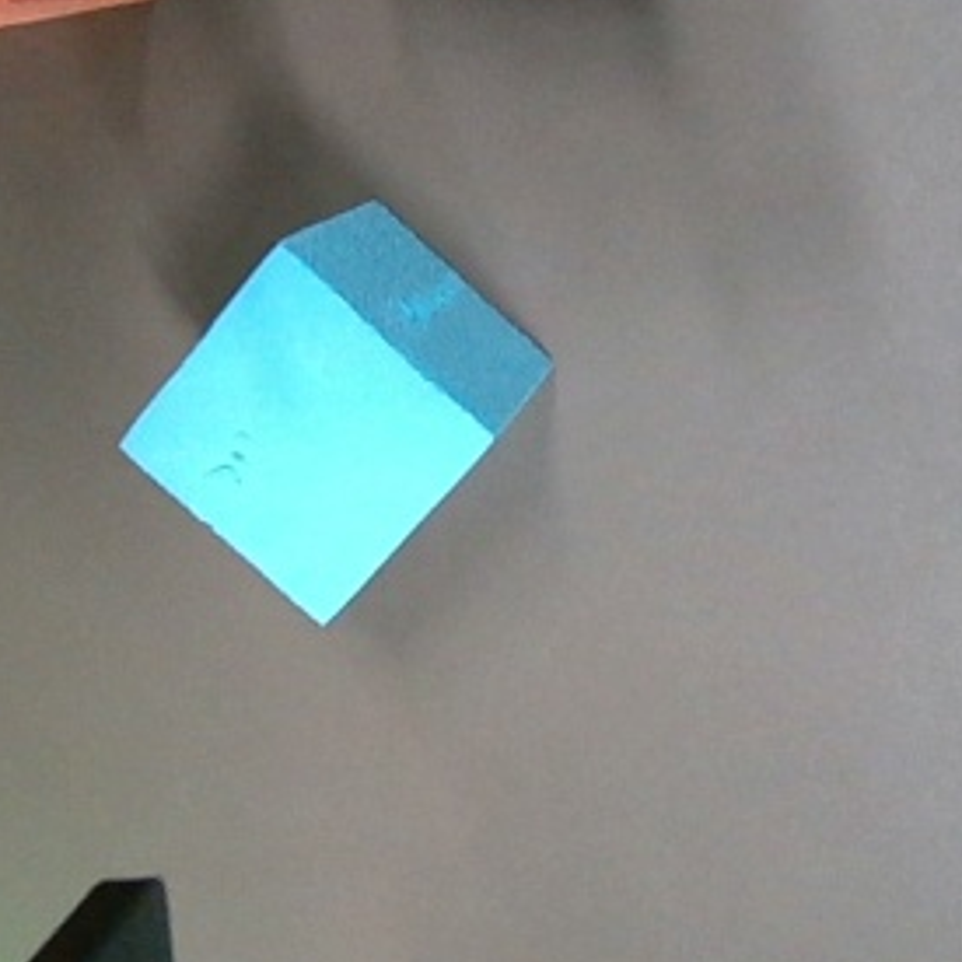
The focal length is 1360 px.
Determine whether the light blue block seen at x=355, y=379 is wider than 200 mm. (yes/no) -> No
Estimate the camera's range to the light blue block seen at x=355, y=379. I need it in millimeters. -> 271 mm
